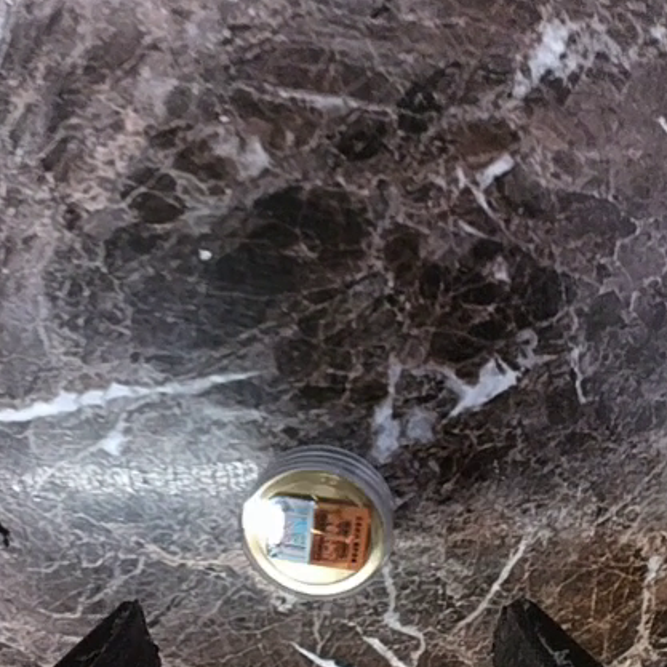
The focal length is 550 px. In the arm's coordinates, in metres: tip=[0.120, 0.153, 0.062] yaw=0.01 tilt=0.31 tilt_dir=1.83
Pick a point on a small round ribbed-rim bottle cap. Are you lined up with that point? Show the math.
Small round ribbed-rim bottle cap: at (319, 541)
Going straight down, the gripper lands at: (338, 543)
Gap right in the image ≈ -0.005 m
Gap up in the image ≈ 0.000 m
Image right, in the arm's axes = (cos(yaw), sin(yaw)) = (cos(0.01), sin(0.01)) = (1.000, 0.010)
Image up, in the arm's axes = (-sin(yaw), cos(yaw)) = (-0.010, 1.000)
Move = gap right * image right + gap up * image up = -0.005 * (1.000, 0.010) + 0.000 * (-0.010, 1.000) = (-0.005, 0.000) m
New position = tip + move = (0.120, 0.153) + (-0.005, 0.000) = (0.115, 0.153) m
Distance to move = sqrt((-0.005)^2 + 0.000^2) = 0.005 m
Lined up (within 0.02 m)? 0.005 < 0.02, so yes
